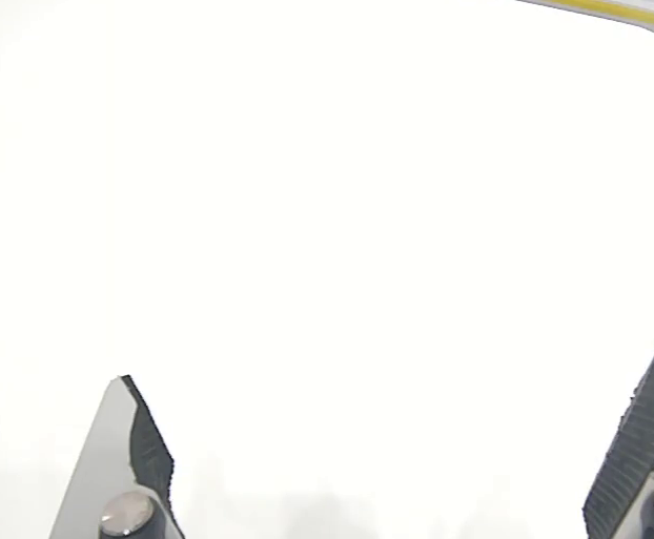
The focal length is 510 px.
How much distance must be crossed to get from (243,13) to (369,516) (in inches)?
13.44

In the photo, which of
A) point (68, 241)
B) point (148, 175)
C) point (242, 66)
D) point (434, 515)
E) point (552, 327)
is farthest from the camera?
point (242, 66)

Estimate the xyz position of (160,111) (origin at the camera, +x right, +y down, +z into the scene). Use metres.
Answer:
(-0.094, -0.085, 0.312)

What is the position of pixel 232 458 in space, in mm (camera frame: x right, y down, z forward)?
(-36, 71, 189)

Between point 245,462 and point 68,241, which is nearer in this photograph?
point 245,462

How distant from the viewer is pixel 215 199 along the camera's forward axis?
0.271 meters

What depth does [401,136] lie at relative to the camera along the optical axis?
1.013ft

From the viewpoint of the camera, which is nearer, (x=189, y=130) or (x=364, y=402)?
(x=364, y=402)

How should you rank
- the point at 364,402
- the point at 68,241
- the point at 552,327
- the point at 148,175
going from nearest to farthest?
the point at 364,402
the point at 552,327
the point at 68,241
the point at 148,175

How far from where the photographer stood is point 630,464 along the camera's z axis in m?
0.079

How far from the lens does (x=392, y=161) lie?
29.4 cm

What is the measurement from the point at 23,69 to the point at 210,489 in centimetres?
27.6

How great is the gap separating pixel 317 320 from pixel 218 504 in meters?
0.083

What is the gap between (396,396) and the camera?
0.204m

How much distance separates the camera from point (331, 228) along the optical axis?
0.261 meters

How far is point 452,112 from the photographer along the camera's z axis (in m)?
0.325

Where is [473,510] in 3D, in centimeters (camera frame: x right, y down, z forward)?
(5.2, 9.1, 17.6)

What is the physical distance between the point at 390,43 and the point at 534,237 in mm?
189

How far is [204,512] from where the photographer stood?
7.00 inches

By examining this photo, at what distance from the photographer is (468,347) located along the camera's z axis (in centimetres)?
22.0

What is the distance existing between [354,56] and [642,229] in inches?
8.53

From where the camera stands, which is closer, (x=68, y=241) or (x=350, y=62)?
(x=68, y=241)

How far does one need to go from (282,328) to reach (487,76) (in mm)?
241
